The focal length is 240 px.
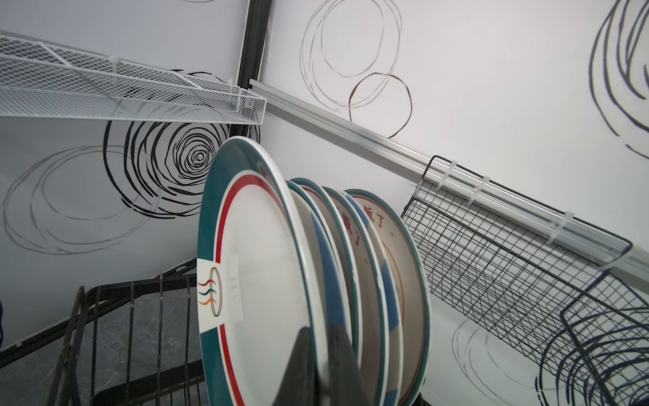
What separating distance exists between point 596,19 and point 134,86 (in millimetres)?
617

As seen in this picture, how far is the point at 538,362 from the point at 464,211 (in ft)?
0.938

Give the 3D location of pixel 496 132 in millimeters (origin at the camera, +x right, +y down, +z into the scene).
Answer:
(267, -103, 371)

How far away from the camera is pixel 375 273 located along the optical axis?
0.135 meters

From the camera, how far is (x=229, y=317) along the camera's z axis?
0.196 metres

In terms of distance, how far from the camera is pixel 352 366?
0.228 feet

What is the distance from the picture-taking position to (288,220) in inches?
3.29

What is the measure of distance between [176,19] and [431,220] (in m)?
0.530

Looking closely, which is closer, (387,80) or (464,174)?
(464,174)

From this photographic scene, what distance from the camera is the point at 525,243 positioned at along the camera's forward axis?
0.362 m

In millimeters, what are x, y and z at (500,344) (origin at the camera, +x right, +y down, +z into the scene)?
(324, 244, 439)

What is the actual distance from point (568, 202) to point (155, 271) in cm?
80.5

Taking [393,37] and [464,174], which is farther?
[393,37]

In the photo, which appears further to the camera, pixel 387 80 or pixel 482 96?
pixel 387 80

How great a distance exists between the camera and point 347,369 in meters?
0.068

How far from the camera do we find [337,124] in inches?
18.04

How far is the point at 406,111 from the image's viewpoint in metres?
0.426
